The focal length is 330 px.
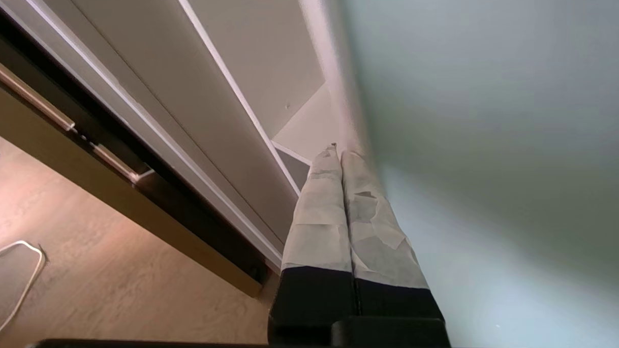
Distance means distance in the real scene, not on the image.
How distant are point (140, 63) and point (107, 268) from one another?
1.040 m

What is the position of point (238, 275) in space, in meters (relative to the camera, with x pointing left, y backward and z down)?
(0.178, -0.807, 0.251)

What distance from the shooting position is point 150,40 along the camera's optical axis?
352 millimetres

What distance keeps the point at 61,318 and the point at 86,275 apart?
14.8 cm

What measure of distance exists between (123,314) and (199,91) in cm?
90.8

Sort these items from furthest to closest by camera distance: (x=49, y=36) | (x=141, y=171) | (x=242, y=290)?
(x=242, y=290)
(x=141, y=171)
(x=49, y=36)

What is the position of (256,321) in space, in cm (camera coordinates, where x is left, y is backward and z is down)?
(14.2, -86.4, 39.5)

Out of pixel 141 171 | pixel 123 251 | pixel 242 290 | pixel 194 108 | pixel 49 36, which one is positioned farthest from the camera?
pixel 123 251

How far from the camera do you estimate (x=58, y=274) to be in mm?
1212

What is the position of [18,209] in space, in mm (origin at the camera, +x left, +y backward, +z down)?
(1415, -1561, 171)

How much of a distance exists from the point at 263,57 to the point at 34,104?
28.8 centimetres

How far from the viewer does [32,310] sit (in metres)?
1.153

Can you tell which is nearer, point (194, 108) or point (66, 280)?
point (194, 108)

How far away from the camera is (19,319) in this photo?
114.8 cm

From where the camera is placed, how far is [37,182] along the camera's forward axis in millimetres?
1647

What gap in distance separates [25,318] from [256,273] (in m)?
0.927

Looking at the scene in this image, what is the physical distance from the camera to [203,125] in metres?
0.442

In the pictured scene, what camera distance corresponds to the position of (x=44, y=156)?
1.345ft

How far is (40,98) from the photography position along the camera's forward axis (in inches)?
15.55

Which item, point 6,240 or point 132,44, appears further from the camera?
point 6,240

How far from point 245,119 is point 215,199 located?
0.524 feet

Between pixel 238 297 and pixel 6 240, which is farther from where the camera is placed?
pixel 6 240

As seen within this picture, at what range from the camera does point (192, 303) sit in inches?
37.28
